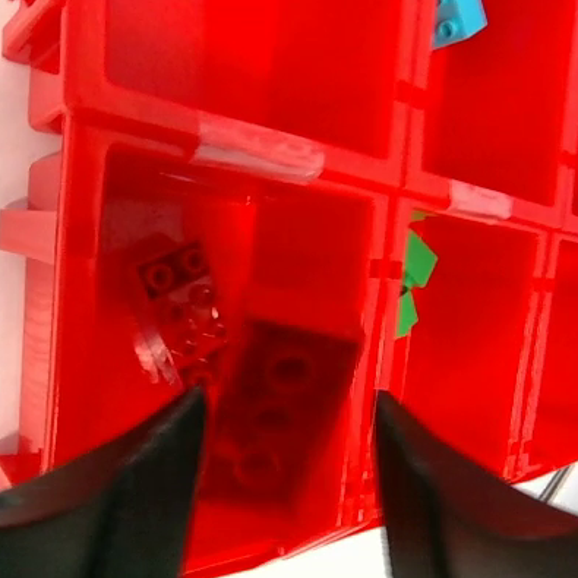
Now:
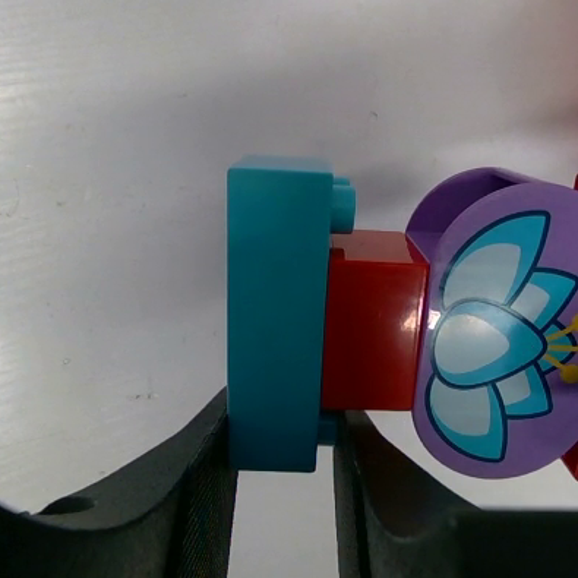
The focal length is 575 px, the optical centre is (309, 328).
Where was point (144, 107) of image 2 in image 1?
out of view
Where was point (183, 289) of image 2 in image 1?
out of view
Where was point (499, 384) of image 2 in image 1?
out of view
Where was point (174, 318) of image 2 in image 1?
out of view
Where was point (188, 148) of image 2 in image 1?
out of view
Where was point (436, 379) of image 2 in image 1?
out of view
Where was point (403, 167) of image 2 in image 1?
out of view
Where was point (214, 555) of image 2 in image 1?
on the gripper
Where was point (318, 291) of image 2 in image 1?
out of view
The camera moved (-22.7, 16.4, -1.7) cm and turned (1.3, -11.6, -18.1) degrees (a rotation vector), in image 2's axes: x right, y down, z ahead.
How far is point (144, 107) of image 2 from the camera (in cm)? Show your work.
Match in image 1: out of view, so can't triangulate
Depth ≈ 18.9 cm
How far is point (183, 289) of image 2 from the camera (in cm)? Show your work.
Match in image 1: out of view, so can't triangulate
Depth ≈ 21.3 cm
